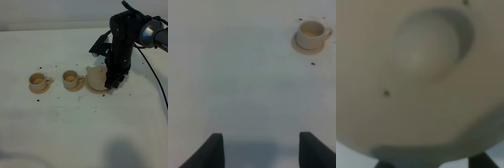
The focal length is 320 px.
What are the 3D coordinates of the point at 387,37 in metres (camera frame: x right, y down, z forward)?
(-0.008, -0.011, 0.079)

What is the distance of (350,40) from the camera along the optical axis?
80 mm

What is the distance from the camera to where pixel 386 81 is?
82mm

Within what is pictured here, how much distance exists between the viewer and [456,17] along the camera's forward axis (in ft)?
0.256

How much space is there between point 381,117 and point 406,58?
0.059 feet

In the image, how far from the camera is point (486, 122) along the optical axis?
0.087m

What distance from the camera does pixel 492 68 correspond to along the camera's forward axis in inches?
3.24

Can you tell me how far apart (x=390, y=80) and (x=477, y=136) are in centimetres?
2.8

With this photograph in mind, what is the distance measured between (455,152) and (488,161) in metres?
0.020

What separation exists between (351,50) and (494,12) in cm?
3.6

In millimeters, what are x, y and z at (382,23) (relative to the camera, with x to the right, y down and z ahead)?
(-9, -14, 79)

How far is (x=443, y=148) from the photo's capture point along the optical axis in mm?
89

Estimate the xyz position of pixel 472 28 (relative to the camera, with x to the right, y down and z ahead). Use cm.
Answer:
(1.3, -1.3, 7.9)

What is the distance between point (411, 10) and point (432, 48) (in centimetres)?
1.0

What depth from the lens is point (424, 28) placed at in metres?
0.078

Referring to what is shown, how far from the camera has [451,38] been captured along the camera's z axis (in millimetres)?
79

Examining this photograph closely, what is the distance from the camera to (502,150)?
0.164 meters
